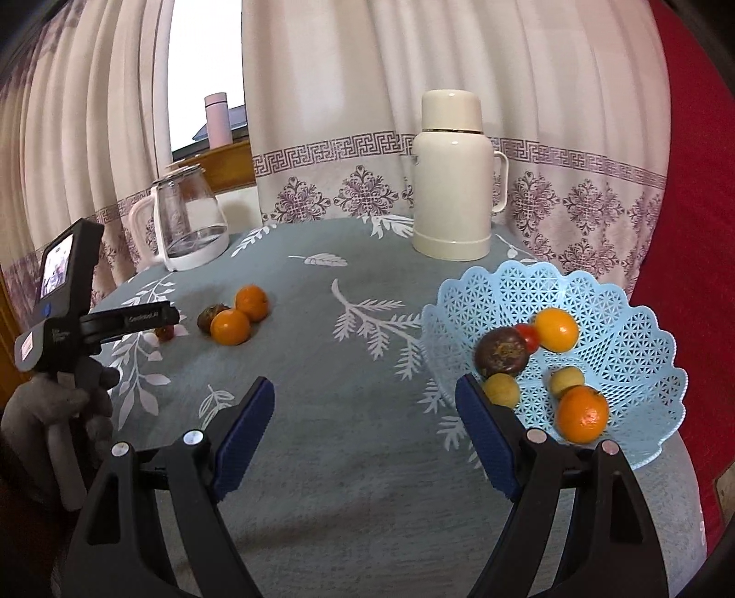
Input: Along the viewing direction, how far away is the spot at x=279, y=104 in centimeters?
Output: Approx. 48 centimeters.
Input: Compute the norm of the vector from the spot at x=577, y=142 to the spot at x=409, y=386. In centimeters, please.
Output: Approx. 73 centimeters.
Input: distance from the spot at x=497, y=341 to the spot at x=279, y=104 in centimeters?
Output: Approx. 61 centimeters.
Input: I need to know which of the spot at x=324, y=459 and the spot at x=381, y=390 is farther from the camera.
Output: The spot at x=381, y=390.
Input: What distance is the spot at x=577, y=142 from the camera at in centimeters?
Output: Approx. 47 centimeters.
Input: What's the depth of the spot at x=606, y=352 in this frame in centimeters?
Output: Approx. 18 centimeters.
